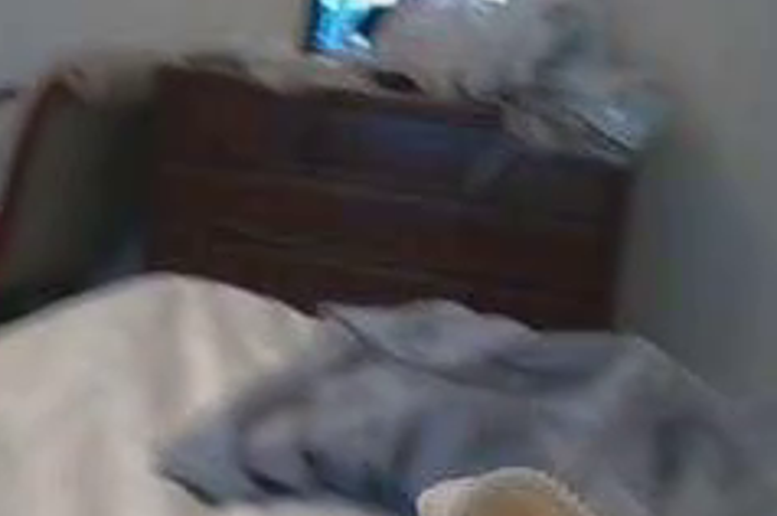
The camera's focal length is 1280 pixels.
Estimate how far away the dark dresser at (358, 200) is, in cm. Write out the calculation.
True size ≈ 113.5 cm
Endpoints: (153, 171), (622, 238)
Size in the image = sqrt((622 - 153)^2 + (238 - 171)^2) = 474 px
Distance from the camera = focal length * true size / size in the image = 1280 * 113.5 / 474 = 306.5 cm
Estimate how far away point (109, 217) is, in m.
3.44
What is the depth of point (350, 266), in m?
3.05
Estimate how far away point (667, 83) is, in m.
3.32
